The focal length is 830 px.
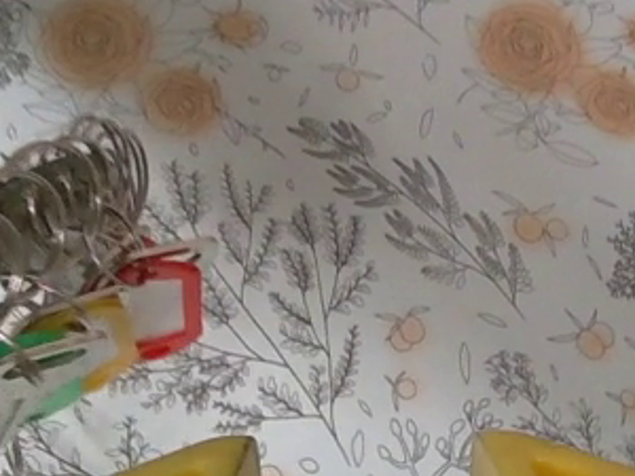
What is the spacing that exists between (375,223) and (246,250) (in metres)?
0.048

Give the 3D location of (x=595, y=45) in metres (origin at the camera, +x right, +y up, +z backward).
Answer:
(0.116, 0.080, -0.335)

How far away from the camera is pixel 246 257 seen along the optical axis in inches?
11.78

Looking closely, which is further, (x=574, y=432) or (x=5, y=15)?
(x=5, y=15)

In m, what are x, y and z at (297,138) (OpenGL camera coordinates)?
(-0.007, 0.038, -0.313)

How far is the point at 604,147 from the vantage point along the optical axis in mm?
323

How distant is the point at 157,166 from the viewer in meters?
0.305

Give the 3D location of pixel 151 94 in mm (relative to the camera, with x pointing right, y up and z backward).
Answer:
(-63, 55, -312)

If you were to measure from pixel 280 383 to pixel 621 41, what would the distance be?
19.8 cm

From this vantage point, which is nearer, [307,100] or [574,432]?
[574,432]

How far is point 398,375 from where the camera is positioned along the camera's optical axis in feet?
0.961

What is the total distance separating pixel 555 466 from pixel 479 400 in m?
0.216

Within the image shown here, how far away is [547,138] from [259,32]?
12.1 centimetres

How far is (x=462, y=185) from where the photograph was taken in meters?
0.313

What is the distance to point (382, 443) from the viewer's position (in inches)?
11.28

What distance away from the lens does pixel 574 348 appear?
30.1 centimetres

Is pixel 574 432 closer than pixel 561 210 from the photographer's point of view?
Yes

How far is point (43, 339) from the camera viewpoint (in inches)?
5.89

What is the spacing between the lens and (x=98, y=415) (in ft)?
0.922

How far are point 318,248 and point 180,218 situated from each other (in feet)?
0.166

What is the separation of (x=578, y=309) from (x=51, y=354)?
0.210 meters
